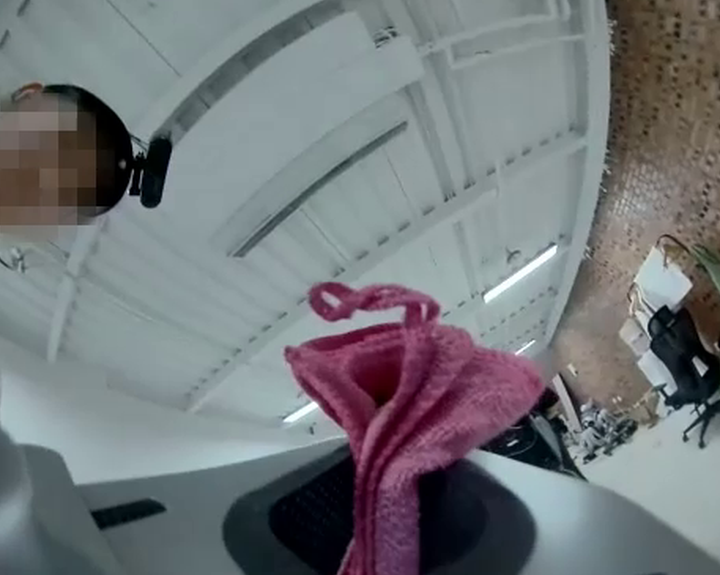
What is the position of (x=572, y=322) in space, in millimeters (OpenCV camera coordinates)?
(4231, 573, 3644)

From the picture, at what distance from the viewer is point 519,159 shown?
195.1 centimetres

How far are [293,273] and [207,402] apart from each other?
232.1cm

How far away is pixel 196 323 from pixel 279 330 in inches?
33.23

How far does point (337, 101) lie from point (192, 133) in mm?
757

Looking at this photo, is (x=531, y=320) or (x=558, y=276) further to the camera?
(x=531, y=320)

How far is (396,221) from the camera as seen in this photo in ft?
6.958

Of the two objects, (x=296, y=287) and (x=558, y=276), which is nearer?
(x=296, y=287)

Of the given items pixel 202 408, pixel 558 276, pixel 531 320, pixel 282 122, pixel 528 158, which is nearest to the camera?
pixel 282 122

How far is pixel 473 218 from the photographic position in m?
2.333

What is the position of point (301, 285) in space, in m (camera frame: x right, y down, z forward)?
(-0.560, -0.020, 2.266)

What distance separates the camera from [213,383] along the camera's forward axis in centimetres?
254.8

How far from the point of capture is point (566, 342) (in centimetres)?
418.7

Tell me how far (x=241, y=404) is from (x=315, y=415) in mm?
1633

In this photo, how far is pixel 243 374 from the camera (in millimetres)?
2623

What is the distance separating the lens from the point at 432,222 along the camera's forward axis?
2067 millimetres

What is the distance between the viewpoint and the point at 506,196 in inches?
87.36
